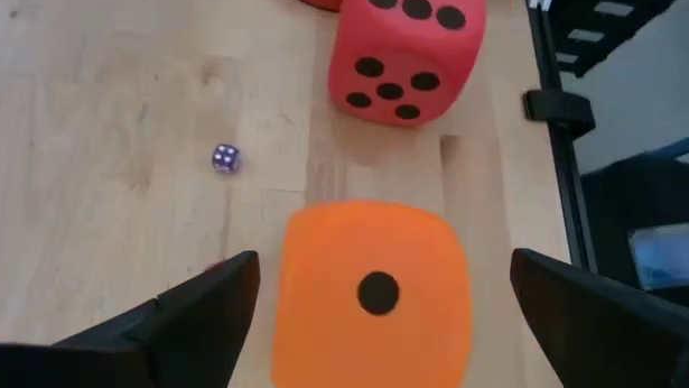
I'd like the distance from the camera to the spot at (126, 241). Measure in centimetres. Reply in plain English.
The scene depth at the spot at (126, 241) is 20.7 cm.
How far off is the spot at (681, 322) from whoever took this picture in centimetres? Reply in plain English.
The z-distance from the camera to the spot at (681, 322) is 6.1 cm.
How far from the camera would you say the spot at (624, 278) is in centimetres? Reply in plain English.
The camera sees the spot at (624, 278) at a depth of 24.2 cm.
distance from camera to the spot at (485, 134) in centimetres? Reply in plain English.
By my estimate, the spot at (485, 134) is 26.2 cm from the camera.
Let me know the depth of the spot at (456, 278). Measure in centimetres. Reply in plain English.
From where the picture was taken, the spot at (456, 278) is about 14.6 cm away.
